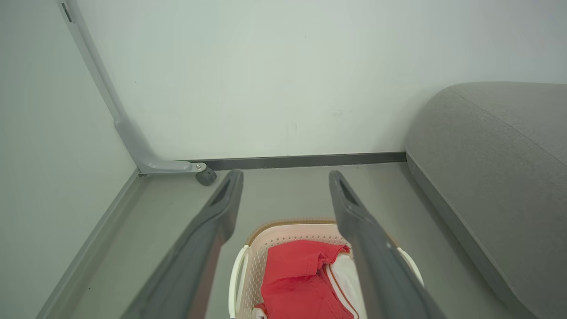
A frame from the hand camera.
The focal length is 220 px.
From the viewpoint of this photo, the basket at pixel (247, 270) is 37.8 cm away.
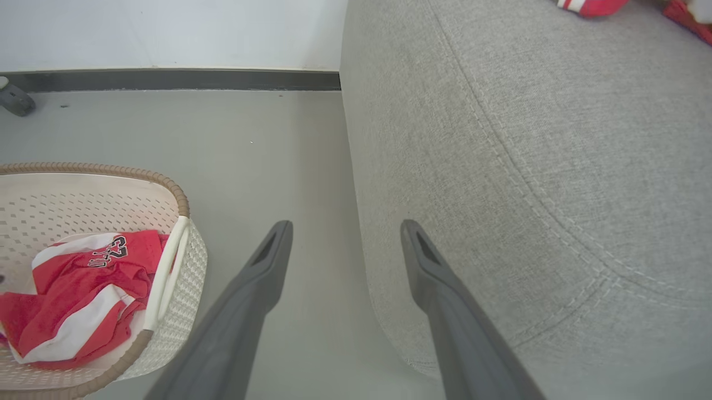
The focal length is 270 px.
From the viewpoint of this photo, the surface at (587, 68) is 15.1 cm away.
